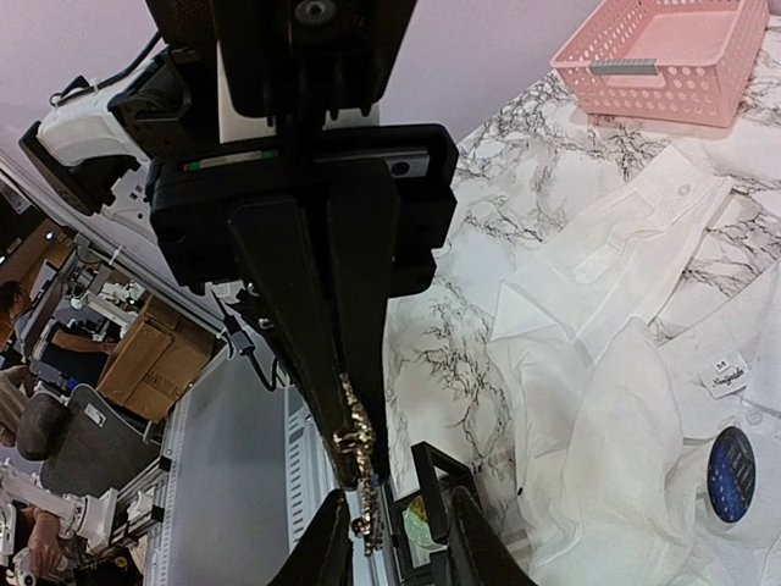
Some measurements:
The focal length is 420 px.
With the photo rotated by one half turn, is the dark blue round tag at 729,474 to the left or right of the brooch at 355,441? -> Left.
A vertical line sweeps across the photo from left to right. Which does it reach last, the dark blue round tag at 729,474 or the brooch at 355,441? -> The dark blue round tag.
